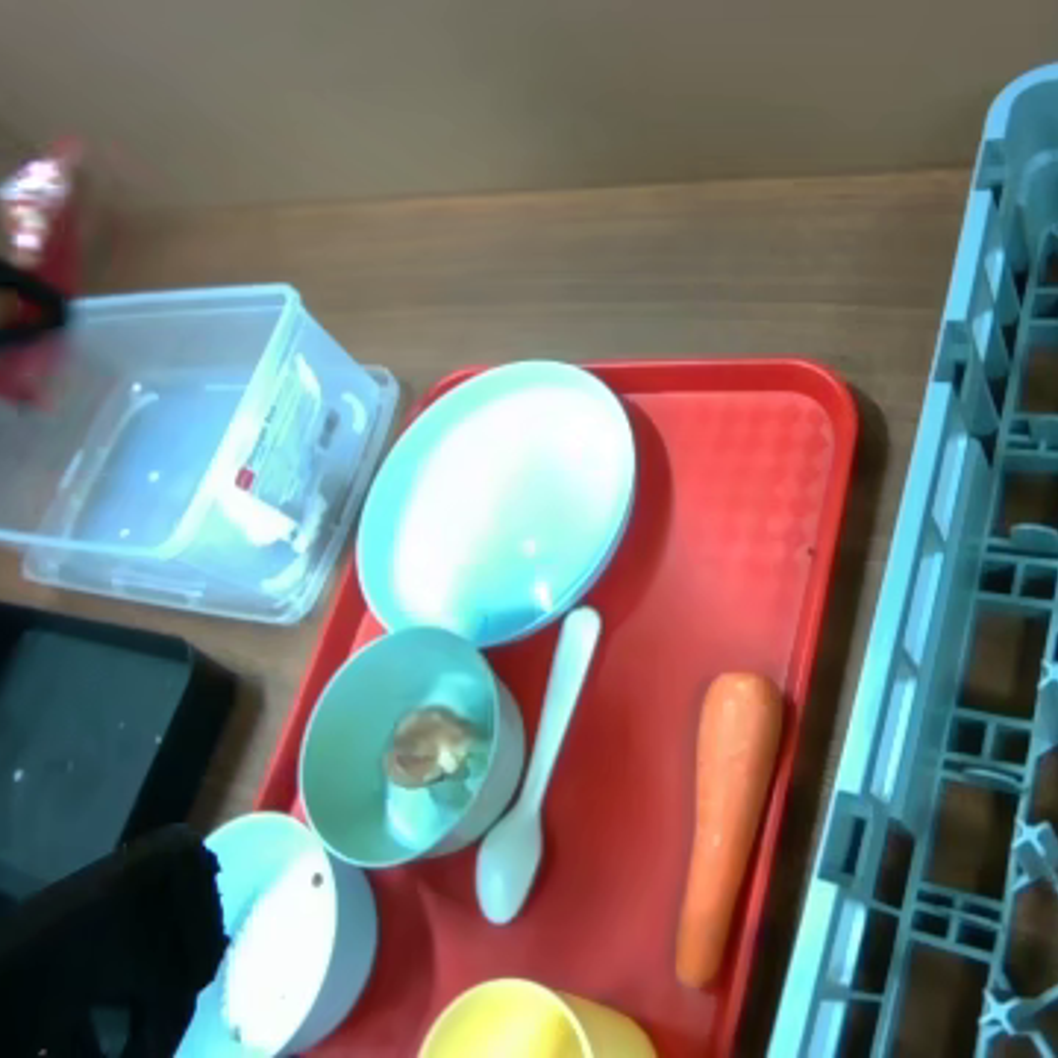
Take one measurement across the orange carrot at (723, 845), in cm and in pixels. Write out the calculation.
Physical size: about 12.8 cm
Endpoints: (704, 985), (748, 673)
Size in pixels = sqrt((748 - 704)^2 + (985 - 673)^2) = 315 px
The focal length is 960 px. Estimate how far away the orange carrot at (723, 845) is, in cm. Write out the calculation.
Depth = focal length * physical size / size in pixels = 960 * 12.8 / 315 = 39.0 cm
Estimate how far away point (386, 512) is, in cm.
57.8
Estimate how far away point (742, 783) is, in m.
0.403
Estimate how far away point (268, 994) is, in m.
0.476
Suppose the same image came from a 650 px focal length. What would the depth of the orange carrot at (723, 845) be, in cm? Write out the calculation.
Depth = focal length * physical size / size in pixels = 650 * 12.8 / 315 = 26.4 cm
